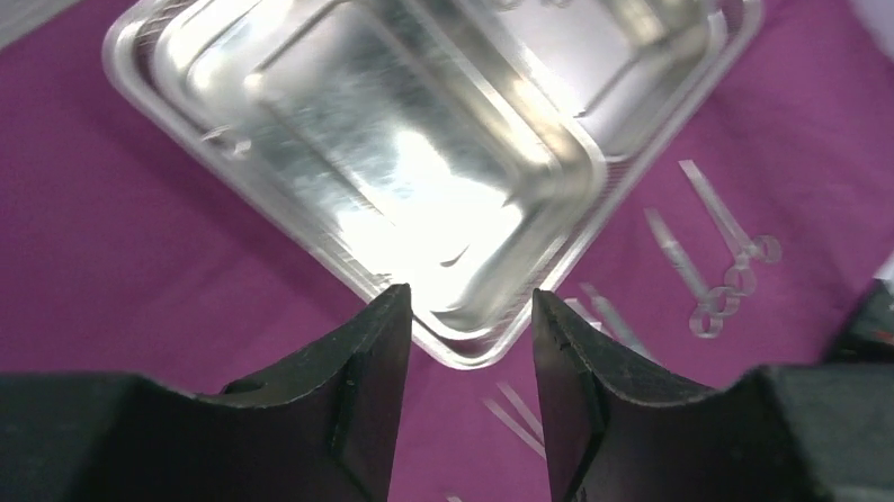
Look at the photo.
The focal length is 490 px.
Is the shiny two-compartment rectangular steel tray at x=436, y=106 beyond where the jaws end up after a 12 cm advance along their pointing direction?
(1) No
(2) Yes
2
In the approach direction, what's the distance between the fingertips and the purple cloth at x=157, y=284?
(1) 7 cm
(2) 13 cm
1
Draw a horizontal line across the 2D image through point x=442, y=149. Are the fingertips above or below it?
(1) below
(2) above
1
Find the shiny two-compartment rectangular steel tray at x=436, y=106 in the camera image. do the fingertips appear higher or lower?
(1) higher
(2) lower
2
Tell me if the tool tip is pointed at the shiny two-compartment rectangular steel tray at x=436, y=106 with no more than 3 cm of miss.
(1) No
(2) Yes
1
